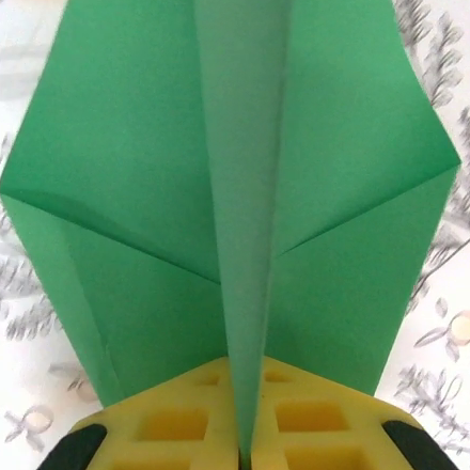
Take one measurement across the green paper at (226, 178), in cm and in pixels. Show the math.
Actual size ≈ 9.2 cm
Edge pixels: (31, 105), (424, 253)
Apparent size = √((424 - 31)² + (253 - 105)²) = 420 px
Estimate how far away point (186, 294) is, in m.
0.087
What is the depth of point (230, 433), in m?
0.060
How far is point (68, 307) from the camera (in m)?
0.086
